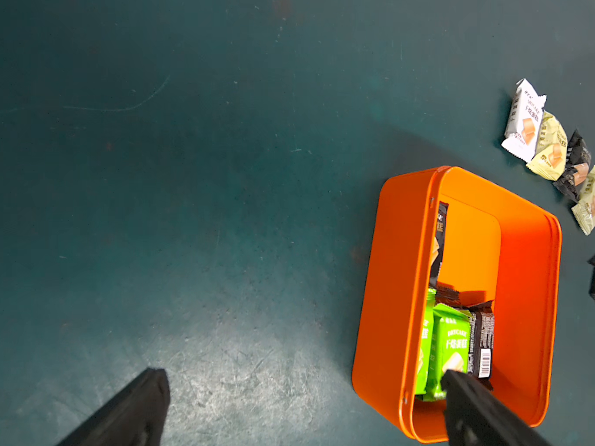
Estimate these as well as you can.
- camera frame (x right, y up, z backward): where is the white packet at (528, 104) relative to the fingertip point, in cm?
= (26.0, 18.4, -24.6)
